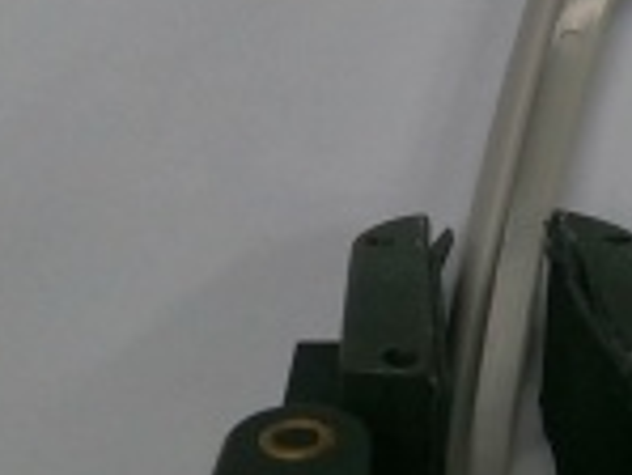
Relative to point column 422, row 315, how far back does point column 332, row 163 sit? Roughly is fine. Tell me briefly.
Around 4 cm, I think.
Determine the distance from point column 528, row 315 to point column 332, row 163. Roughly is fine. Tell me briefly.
4 cm
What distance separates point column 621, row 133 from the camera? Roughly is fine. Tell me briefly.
Close to 11 cm.
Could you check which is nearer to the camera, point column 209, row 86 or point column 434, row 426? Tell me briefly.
Closer: point column 434, row 426
